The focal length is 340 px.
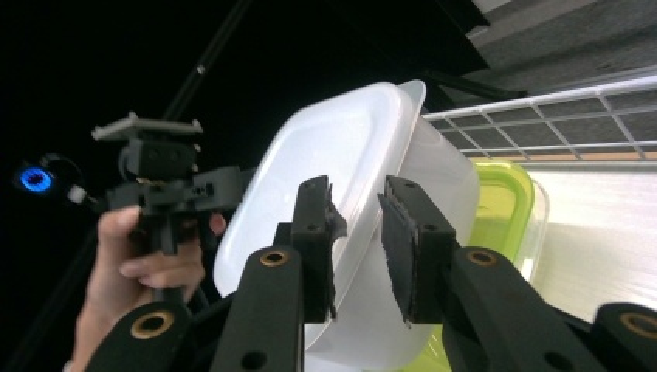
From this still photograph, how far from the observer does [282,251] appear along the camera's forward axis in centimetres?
6.7

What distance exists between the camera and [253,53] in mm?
1188

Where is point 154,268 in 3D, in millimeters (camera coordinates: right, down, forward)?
(-125, 60, 241)

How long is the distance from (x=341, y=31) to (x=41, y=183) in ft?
3.670

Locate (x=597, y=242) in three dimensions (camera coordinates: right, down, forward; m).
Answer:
(0.123, 0.026, 0.153)

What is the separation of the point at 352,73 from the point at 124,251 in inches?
50.50

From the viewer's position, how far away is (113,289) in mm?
244

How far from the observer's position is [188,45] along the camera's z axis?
110.8 centimetres

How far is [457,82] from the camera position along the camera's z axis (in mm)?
1172

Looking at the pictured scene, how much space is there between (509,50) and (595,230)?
1.654 meters

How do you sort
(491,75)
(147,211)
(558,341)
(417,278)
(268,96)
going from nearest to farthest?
1. (558,341)
2. (417,278)
3. (147,211)
4. (268,96)
5. (491,75)

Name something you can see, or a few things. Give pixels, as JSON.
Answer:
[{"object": "green-lidded container", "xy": [502, 202]}]

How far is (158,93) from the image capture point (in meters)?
1.071

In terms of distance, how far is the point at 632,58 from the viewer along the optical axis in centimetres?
105.5

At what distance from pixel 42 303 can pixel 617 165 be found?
1.293 m

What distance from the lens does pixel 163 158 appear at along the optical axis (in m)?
0.266

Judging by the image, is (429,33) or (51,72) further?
(429,33)

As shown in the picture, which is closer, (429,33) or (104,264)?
(104,264)
